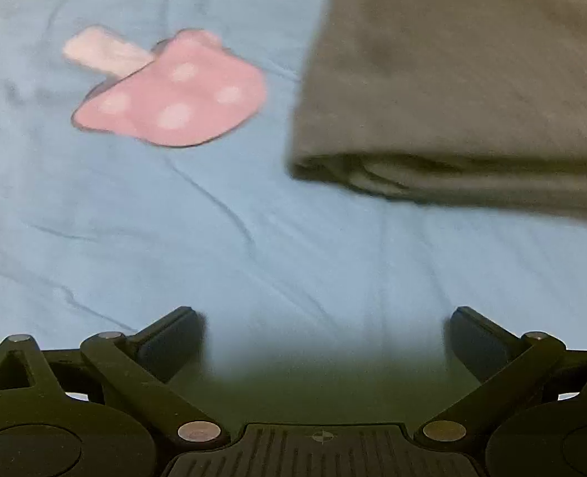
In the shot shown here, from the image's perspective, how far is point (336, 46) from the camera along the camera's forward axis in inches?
7.13

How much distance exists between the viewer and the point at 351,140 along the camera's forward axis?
16.6 cm

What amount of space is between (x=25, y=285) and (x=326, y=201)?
148 mm

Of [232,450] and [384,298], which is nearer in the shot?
[232,450]

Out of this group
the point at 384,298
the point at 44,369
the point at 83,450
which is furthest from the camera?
the point at 384,298

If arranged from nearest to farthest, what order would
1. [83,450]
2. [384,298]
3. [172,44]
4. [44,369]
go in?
[83,450]
[44,369]
[384,298]
[172,44]

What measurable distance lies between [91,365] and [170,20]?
0.246 metres

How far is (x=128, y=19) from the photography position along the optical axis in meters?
0.252

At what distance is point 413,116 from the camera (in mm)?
163

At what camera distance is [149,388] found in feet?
0.255

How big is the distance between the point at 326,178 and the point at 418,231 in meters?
0.051

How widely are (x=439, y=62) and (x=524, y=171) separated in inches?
2.85

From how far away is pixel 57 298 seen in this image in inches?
6.34

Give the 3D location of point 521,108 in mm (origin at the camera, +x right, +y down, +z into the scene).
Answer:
(102, -57, 160)

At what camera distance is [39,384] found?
0.070 metres

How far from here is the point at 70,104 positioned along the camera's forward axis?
210 mm

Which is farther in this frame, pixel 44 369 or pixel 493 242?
pixel 493 242

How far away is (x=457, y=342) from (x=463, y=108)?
98 millimetres

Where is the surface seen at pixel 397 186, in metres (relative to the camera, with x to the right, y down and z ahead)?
(0.048, -0.024, 0.187)

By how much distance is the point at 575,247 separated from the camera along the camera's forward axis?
184 millimetres

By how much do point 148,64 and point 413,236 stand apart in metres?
0.182

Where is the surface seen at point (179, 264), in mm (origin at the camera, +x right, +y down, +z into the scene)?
(-49, 11, 174)

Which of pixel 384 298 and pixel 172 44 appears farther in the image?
pixel 172 44
